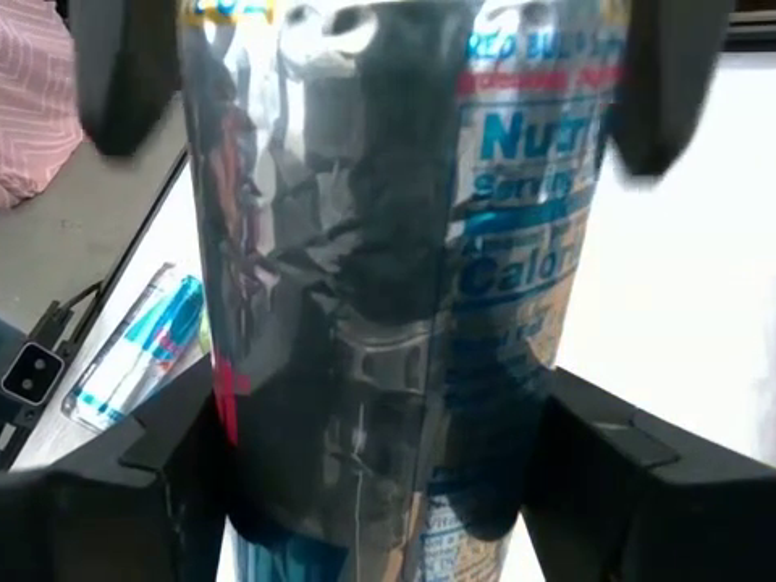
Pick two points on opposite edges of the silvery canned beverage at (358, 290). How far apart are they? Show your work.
Physical size ≈ 4.9 cm
Opposite edges: (207, 290), (569, 290)
Apparent size = 569 - 207 = 362 px
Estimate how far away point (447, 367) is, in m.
0.065
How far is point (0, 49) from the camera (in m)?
2.037
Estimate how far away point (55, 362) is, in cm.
44.3
